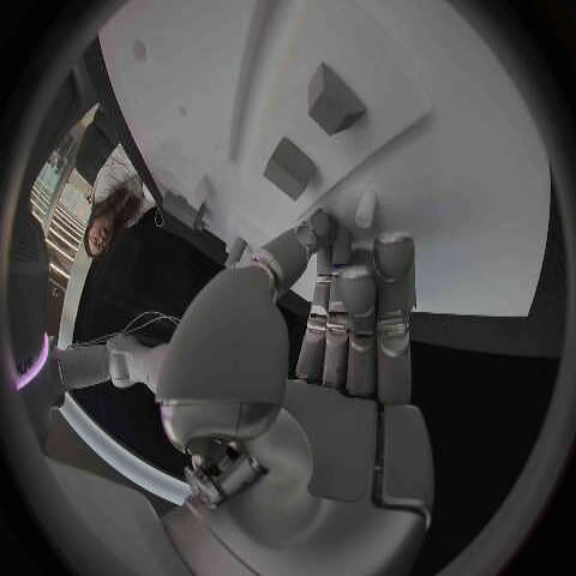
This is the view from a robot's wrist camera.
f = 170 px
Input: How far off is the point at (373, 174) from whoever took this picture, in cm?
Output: 6.9
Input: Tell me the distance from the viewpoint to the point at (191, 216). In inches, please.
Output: 7.5
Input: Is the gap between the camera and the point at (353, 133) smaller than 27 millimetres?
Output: No.
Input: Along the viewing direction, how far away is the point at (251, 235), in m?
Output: 0.192
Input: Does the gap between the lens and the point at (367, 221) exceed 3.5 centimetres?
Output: Yes.
